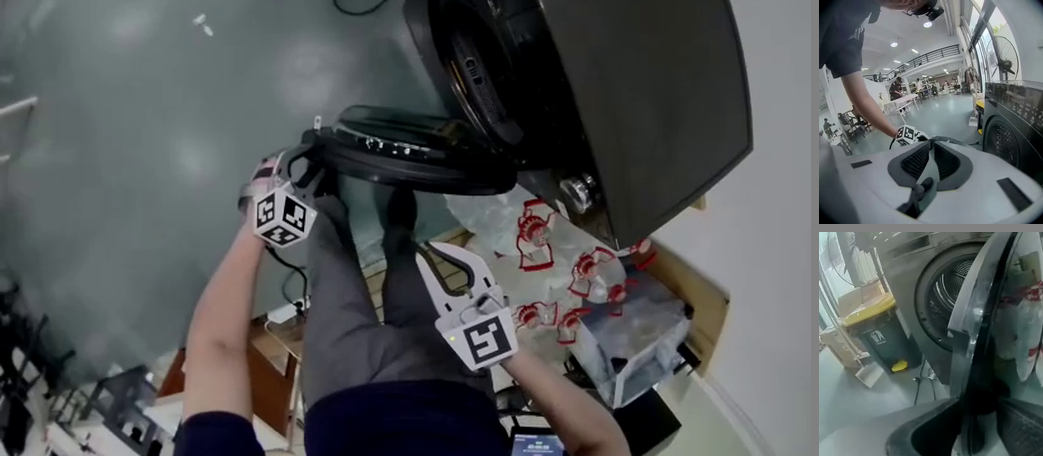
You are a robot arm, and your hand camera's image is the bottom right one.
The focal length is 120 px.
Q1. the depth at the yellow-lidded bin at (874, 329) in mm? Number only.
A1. 777

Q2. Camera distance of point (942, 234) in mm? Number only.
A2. 292

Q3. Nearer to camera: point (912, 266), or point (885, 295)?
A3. point (912, 266)

